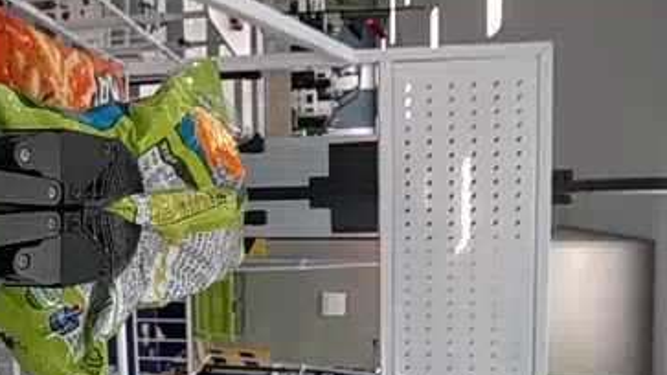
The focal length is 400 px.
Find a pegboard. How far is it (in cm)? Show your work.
Pixel: (465, 171)
Edge pixels: (383, 238), (546, 238)
Apparent size = 546 - 383 = 163 px
Physical size ~ 18.5 cm
Distance from the camera = focal length * physical size / apparent size = 400 * 18.5 / 163 = 45.4 cm
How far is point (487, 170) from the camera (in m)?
0.45
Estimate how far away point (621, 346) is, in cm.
196.3
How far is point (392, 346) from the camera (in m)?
0.49
